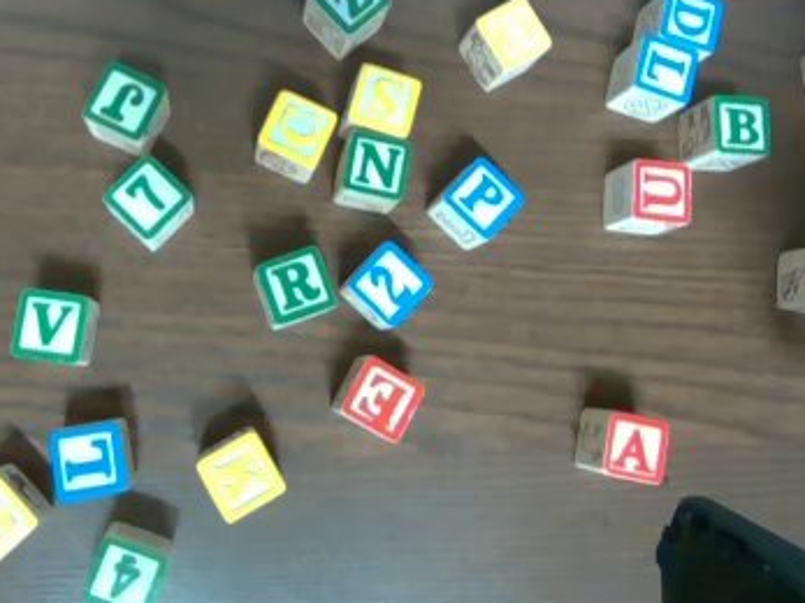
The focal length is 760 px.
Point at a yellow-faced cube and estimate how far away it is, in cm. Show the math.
Location: (388, 91)
Edges: (352, 96), (413, 117)
Size in pixels = sqrt((413 - 352)^2 + (117 - 96)^2) = 65 px
Real size: about 3.1 cm
Distance from the camera = focal length * real size / size in pixels = 760 * 3.1 / 65 = 36.2 cm
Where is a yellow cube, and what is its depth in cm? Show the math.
Location: (237, 471)
Edges: (222, 443), (257, 506)
Size in pixels = sqrt((257 - 222)^2 + (506 - 443)^2) = 72 px
Real size: about 3.1 cm
Distance from the camera = focal length * real size / size in pixels = 760 * 3.1 / 72 = 32.7 cm
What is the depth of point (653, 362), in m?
0.387
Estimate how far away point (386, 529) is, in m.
0.363
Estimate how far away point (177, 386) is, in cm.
36.2
